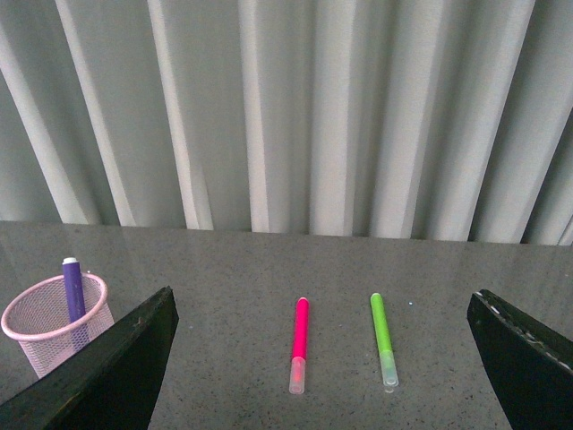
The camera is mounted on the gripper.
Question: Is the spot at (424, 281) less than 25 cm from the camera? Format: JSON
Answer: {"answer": false}

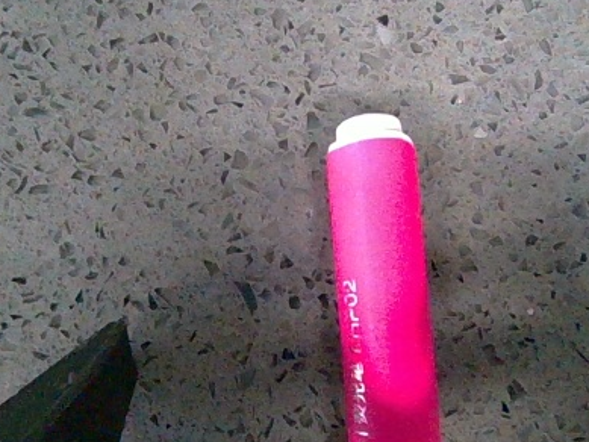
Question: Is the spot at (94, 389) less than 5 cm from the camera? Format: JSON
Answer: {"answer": false}

